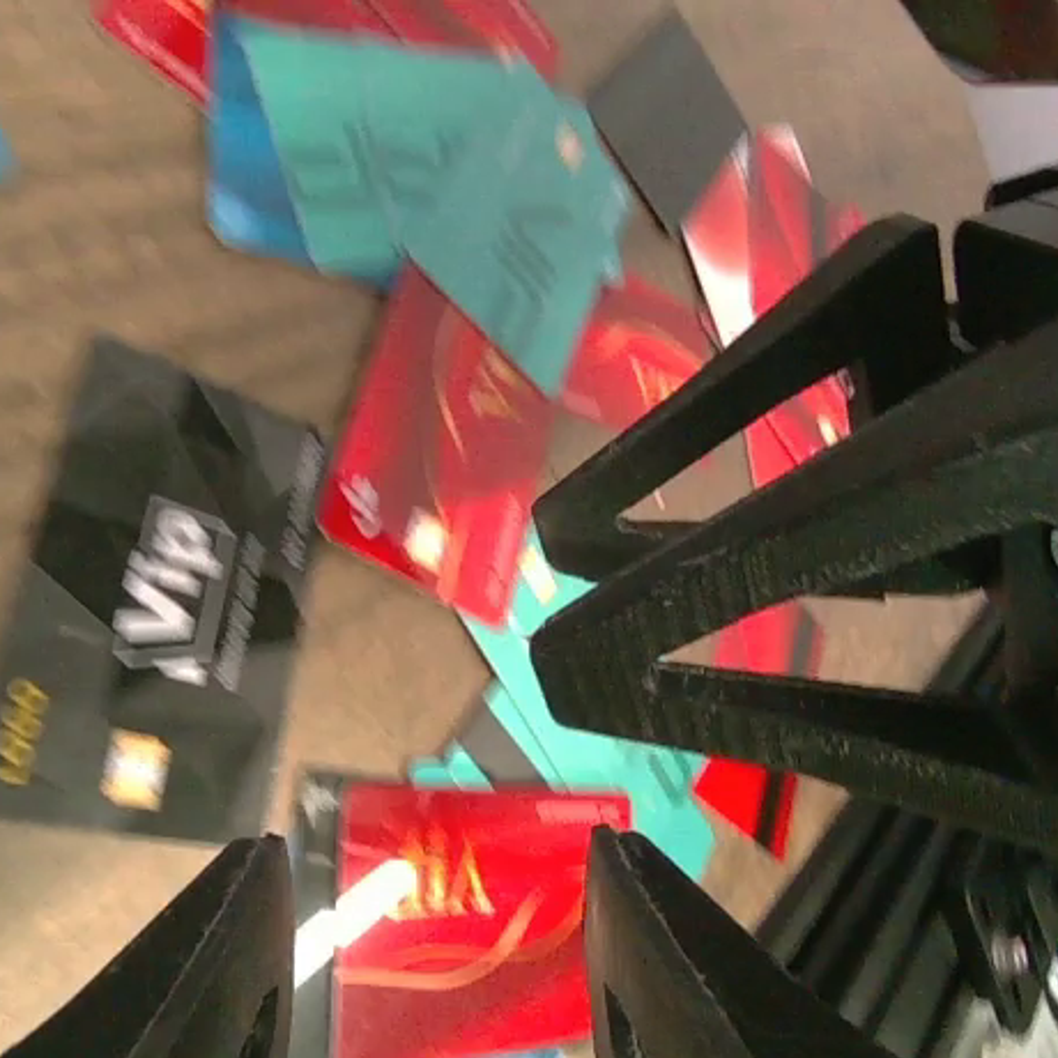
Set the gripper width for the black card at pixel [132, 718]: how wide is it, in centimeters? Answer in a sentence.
Edge to edge, the black card at pixel [132, 718] spans 5.1 cm.
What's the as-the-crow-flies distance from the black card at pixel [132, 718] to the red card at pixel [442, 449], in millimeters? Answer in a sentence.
A string stretched from the black card at pixel [132, 718] to the red card at pixel [442, 449] would measure 93 mm.
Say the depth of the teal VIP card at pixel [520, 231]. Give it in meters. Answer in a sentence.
Measured from the camera, the teal VIP card at pixel [520, 231] is 0.238 m away.
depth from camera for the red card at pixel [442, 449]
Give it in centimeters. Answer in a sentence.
From where the picture was taken, the red card at pixel [442, 449] is about 20.9 cm away.
